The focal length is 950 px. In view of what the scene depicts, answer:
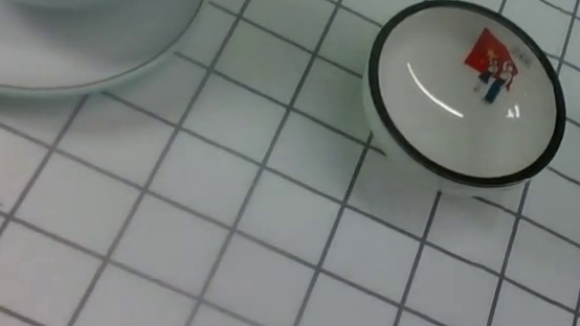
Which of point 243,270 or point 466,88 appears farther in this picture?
point 466,88

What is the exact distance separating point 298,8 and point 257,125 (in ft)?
0.273

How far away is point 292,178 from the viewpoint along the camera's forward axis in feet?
1.670

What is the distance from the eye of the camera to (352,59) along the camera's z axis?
1.806 feet

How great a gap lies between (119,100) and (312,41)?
0.377 ft

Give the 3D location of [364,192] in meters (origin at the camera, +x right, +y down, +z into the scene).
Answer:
(0.040, 0.016, 0.515)

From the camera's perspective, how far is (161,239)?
47.9 centimetres

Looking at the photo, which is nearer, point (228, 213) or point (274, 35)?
point (228, 213)

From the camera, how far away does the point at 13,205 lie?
18.48 inches

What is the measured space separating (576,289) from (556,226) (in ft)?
0.126

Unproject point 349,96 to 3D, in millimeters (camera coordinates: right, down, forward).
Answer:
(33, -38, 539)

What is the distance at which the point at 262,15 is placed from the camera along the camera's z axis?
1.799 ft

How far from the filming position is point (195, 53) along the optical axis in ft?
1.730

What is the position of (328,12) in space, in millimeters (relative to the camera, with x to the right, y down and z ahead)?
(22, -90, 560)

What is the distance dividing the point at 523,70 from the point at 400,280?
137mm

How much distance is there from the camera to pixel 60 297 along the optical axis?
0.457m

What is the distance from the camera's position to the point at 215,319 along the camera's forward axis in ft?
1.535

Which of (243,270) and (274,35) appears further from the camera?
(274,35)

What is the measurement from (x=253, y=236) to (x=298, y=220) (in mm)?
26

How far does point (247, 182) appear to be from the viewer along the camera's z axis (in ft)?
1.647

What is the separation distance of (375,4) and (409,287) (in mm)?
179
